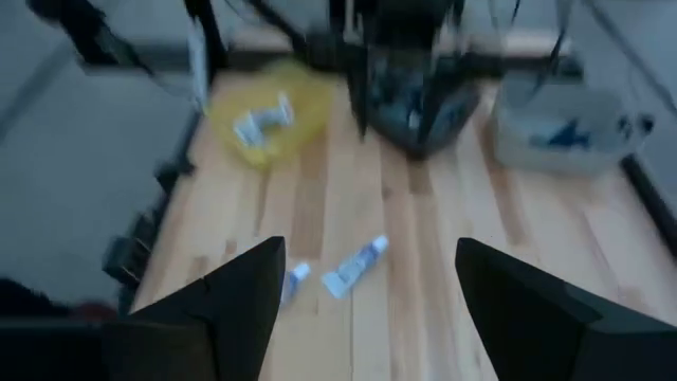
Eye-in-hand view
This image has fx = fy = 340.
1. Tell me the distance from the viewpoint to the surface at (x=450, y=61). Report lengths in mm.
312 mm
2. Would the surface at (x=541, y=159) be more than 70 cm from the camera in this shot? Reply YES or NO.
NO
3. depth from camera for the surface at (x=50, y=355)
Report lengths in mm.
35 mm
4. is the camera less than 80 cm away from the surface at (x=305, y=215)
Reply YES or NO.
YES
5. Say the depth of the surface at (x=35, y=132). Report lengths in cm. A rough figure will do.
156 cm
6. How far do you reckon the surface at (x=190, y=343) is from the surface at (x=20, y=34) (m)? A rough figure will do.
2.93 m
